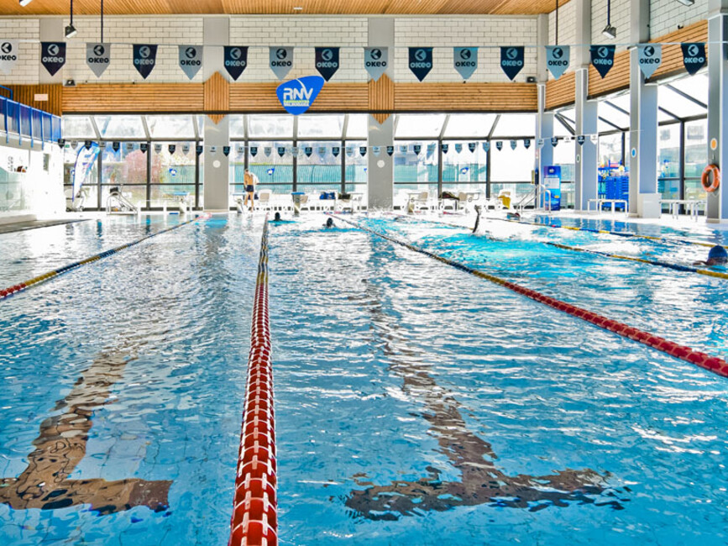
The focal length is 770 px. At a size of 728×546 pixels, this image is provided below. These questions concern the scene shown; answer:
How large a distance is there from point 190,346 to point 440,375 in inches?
53.1

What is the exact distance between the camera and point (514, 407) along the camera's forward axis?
2.86 metres

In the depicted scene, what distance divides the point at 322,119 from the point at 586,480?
2419cm

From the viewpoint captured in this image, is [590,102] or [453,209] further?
[453,209]

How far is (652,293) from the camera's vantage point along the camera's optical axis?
19.7ft

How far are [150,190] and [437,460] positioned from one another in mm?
24474

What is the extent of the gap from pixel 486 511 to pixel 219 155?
2344cm

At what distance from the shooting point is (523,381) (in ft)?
10.7

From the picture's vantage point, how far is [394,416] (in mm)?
2761

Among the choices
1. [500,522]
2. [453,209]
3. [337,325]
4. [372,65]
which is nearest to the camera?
[500,522]

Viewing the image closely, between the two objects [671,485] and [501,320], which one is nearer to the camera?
[671,485]

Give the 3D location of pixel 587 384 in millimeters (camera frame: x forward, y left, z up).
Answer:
(3228, -931, -464)

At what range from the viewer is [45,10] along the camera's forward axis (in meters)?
22.5

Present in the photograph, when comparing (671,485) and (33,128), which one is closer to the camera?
(671,485)

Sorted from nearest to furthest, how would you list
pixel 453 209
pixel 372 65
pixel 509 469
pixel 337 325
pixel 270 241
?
1. pixel 509 469
2. pixel 337 325
3. pixel 270 241
4. pixel 372 65
5. pixel 453 209

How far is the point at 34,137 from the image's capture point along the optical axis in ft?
67.3

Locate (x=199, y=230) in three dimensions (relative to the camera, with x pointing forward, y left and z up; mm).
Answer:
(14198, 3078, 792)

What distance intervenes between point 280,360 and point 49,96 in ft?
74.6

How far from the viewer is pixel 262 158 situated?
85.4 ft

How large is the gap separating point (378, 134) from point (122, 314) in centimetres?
2051

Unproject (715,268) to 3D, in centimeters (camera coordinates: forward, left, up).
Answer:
(750, -339, 4)

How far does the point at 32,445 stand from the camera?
93.8 inches

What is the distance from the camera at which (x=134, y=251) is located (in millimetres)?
9708
